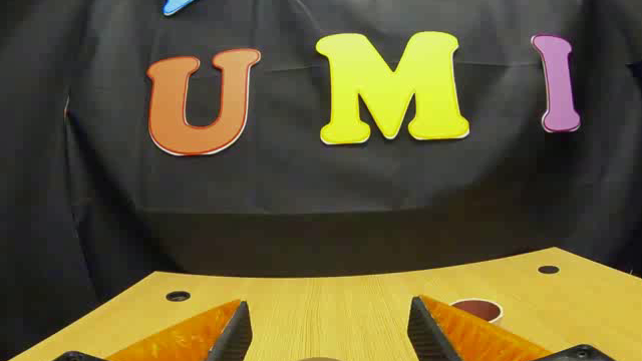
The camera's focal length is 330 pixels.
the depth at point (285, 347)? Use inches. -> It's roughly 15.9 in from the lens.
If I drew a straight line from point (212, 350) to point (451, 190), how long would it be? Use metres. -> It's about 0.672 m.
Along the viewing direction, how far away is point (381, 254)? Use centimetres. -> Its depth is about 69.7 cm.
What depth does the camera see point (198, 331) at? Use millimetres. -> Maybe 113 mm.
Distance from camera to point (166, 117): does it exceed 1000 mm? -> no
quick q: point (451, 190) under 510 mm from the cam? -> no
